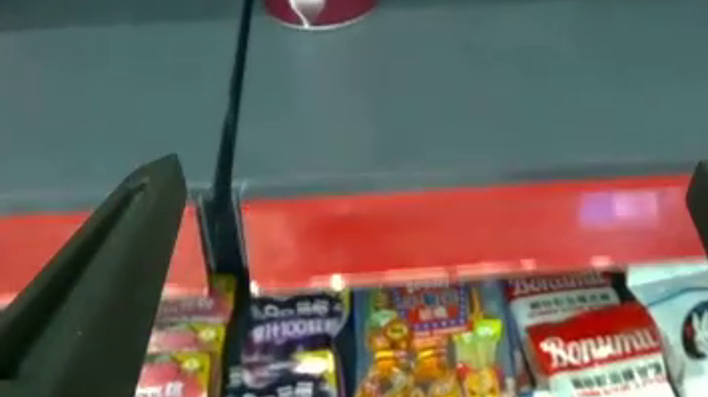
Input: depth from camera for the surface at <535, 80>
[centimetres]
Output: I'd say 31.6cm.
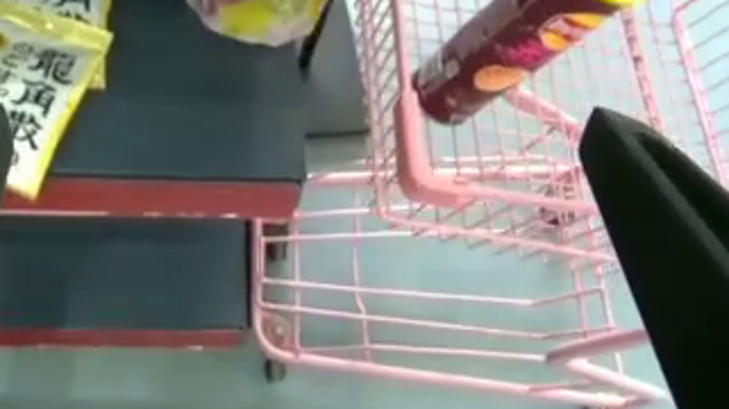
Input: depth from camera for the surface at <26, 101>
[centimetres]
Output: I'd say 65.1cm.
